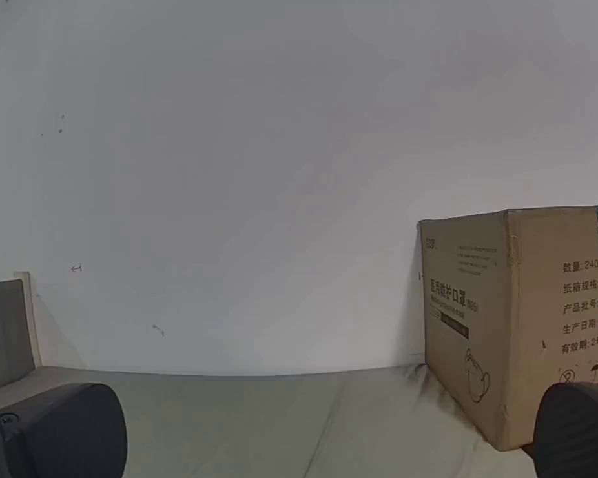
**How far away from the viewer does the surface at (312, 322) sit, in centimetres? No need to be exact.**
122 cm

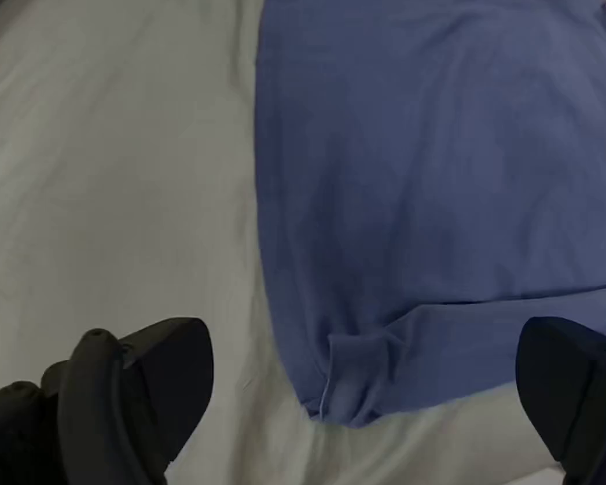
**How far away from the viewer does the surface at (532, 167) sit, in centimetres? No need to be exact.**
21 cm

